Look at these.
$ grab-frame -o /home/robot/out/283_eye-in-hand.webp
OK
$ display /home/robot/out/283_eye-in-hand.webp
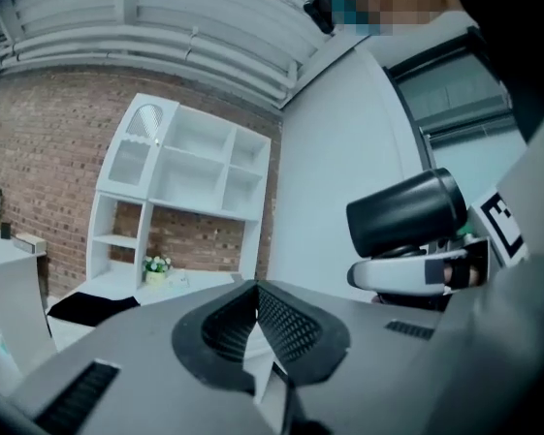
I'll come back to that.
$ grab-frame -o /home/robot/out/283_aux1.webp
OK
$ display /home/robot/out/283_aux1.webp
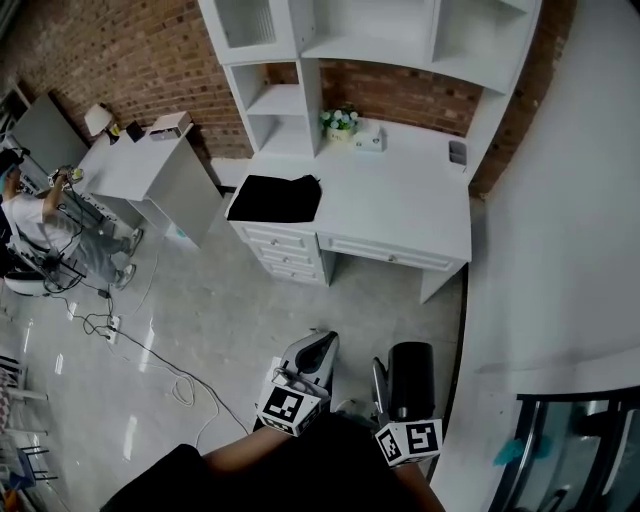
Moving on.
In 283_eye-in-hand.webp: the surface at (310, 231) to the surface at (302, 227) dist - 9cm
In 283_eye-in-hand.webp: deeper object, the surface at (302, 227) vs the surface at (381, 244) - the surface at (302, 227)
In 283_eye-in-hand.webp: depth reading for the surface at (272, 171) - 147cm
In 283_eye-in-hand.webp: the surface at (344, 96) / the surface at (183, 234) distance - 168cm
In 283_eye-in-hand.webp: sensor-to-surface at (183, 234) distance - 98cm
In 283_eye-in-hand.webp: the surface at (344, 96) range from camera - 91cm
